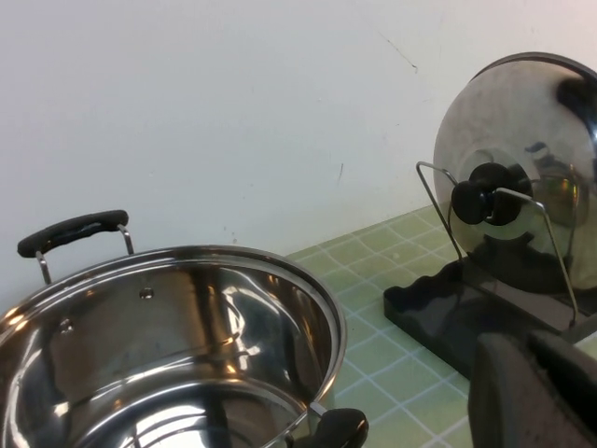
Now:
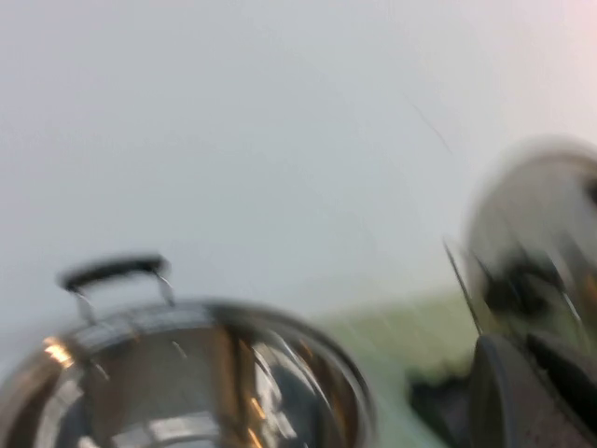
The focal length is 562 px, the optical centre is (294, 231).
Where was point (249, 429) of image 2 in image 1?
[228, 366]
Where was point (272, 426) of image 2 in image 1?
[249, 357]
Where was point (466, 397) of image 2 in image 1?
[442, 302]
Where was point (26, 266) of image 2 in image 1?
out of view
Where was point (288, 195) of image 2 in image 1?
[239, 126]
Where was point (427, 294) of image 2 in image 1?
[399, 208]
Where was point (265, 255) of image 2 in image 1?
[226, 192]
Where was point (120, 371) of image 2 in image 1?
[85, 327]
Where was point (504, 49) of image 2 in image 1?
out of view
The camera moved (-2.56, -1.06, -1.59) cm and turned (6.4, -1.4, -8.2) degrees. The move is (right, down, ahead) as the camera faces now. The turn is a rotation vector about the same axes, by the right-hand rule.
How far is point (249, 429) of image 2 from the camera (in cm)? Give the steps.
Same point in image 1: (228, 366)
Lens distortion: small
Without the rotation = (228, 366) rotated by (-6.4, 1.4, 8.2) degrees = (216, 423)
Shift in x = 216 - 249 = -33 px
Pixels from centre = 216 - 294 = -78 px
Depth = (focal length * move right - pixels from centre * move ahead) / shift = (562 * (-2.56) - (-78) * (-1.59)) / (-33) = (-1438.72 - 124.02) / (-33) = -1562.74 / (-33) = 47.4 cm
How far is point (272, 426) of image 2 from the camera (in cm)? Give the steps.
Same point in image 1: (249, 357)
Lens distortion: small
Without the rotation = (249, 357) rotated by (-6.4, 1.4, 8.2) degrees = (239, 417)
Shift in x = 239 - 272 = -33 px
Pixels from centre = 239 - 294 = -55 px
Depth = (focal length * move right - pixels from centre * move ahead) / shift = (562 * (-2.56) - (-55) * (-1.59)) / (-33) = (-1438.72 - 87.45) / (-33) = -1526.17 / (-33) = 46.2 cm
